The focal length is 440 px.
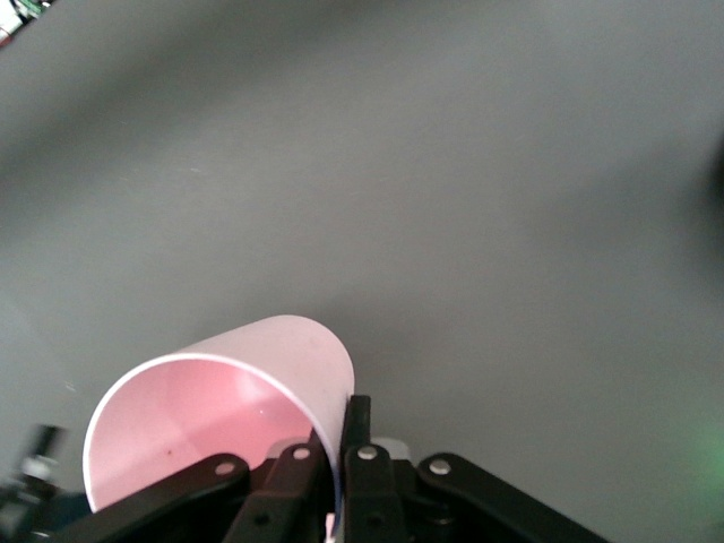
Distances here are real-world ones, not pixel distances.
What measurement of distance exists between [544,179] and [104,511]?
526mm

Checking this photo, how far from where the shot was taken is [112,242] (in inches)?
24.30

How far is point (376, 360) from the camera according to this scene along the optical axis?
2.045 feet

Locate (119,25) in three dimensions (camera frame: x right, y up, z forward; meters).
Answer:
(-0.296, 0.298, 0.522)

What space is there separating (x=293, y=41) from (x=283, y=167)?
0.146m

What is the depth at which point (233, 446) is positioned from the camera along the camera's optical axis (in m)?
0.205

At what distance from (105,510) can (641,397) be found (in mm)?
667

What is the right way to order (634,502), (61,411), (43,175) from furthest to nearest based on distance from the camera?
1. (61,411)
2. (634,502)
3. (43,175)

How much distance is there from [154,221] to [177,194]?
0.178 ft

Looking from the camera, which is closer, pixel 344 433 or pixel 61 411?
pixel 344 433

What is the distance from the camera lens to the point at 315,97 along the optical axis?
0.520 m

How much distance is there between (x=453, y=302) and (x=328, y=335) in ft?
1.289

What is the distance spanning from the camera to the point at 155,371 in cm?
16.0

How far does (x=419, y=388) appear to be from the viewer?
0.629 meters

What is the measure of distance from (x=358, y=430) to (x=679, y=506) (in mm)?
742

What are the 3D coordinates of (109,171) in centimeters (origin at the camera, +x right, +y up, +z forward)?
(-34.4, 13.7, 58.3)

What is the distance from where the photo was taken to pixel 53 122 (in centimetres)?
57.1

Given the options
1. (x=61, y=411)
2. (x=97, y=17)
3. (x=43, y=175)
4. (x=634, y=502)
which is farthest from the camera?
(x=61, y=411)

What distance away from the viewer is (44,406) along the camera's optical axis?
0.735 m

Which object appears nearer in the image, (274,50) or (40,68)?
(274,50)

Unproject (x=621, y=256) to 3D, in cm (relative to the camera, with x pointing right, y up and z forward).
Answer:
(31.4, 2.1, 53.3)

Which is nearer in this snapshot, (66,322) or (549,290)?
(549,290)

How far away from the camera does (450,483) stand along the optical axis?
0.103m
